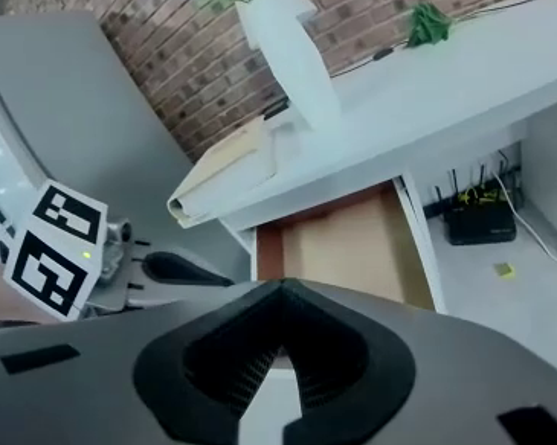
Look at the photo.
* **pixel [493, 259] behind pixel [351, 218] (depth):** 18.0 cm.
* **pixel [449, 214] behind pixel [257, 8] (depth):** 62.3 cm.
* **pixel [101, 63] behind pixel [272, 20] (depth):** 35.2 cm.
* **distance camera to pixel [189, 60]:** 68.8 cm.
* **distance from pixel [101, 63] to pixel [189, 60]:** 33.2 cm.
